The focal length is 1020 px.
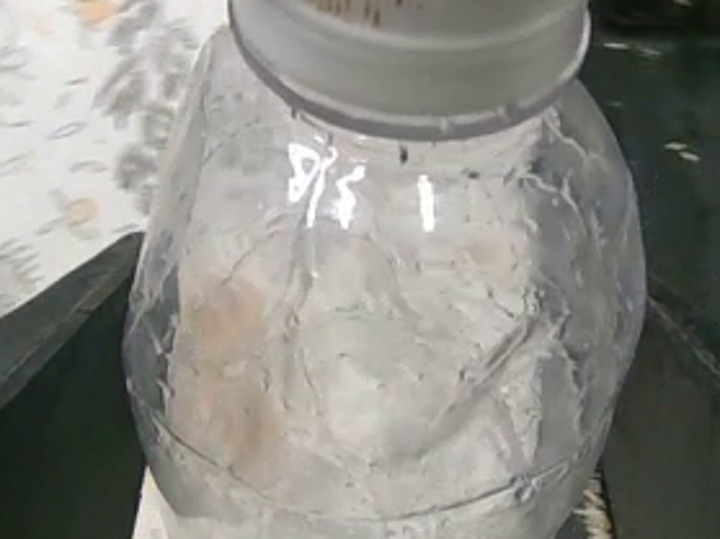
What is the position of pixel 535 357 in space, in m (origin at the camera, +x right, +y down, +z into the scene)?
(0.018, 0.009, 0.105)

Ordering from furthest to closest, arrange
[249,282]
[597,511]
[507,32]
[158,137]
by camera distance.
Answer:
[158,137] > [597,511] > [249,282] > [507,32]

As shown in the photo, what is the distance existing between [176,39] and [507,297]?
0.327 m

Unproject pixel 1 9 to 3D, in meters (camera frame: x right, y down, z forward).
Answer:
(-0.146, -0.106, 0.405)

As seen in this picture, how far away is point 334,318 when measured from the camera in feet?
0.322

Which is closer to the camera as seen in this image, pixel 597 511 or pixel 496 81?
pixel 496 81

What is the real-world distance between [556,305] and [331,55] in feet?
0.126

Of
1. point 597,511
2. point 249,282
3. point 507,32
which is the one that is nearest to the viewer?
point 507,32

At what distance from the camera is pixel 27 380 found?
96 millimetres

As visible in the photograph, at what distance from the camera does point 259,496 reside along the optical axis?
0.112m

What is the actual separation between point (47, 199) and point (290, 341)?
29.9cm

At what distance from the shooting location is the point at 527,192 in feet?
0.322

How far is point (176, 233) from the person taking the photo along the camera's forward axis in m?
0.106

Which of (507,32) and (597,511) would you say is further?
(597,511)

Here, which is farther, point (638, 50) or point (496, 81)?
point (638, 50)

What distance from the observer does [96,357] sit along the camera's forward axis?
0.372 feet

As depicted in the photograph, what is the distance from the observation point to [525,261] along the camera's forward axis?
0.329 feet

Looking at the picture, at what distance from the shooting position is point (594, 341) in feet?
0.365

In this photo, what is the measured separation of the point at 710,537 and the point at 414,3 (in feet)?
0.181

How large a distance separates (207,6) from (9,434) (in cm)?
34.2

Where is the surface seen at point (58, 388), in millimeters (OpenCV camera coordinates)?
(-29, 11, 101)

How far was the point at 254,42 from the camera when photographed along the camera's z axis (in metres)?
0.088

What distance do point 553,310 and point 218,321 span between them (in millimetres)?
34
